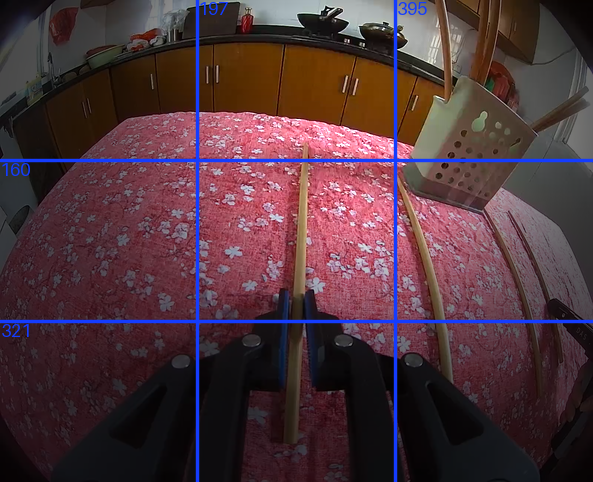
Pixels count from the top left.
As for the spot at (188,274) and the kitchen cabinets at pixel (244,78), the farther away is the kitchen cabinets at pixel (244,78).
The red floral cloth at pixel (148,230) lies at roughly 5.9 inches from the camera.
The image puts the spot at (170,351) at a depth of 4.0 inches.
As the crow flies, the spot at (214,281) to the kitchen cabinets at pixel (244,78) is 51.6 inches.
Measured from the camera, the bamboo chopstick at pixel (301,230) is 6.5 inches away.
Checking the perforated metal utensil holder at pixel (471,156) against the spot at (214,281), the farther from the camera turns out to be the perforated metal utensil holder at pixel (471,156).
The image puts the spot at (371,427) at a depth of 1.5 inches.
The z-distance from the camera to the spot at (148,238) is 5.8 inches.
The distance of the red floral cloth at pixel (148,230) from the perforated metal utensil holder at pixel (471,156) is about 12.5 inches.
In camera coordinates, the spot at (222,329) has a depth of 4.6 inches.
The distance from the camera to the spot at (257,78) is 40.2 inches.
